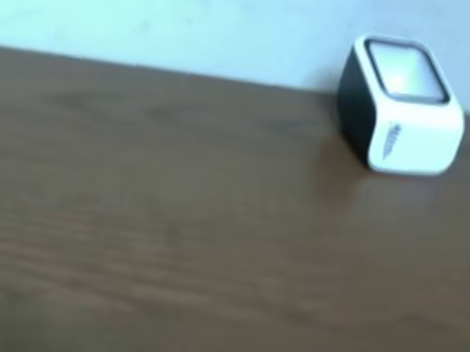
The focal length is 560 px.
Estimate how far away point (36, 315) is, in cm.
29.9
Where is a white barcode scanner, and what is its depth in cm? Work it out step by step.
Location: (401, 113)
Edges: (337, 100), (462, 112)
Size in pixels = sqrt((462 - 337)^2 + (112 - 100)^2) = 126 px
True size: about 11.5 cm
Depth = focal length * true size / size in pixels = 560 * 11.5 / 126 = 51.1 cm
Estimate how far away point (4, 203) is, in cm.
37.1
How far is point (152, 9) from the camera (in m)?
0.562
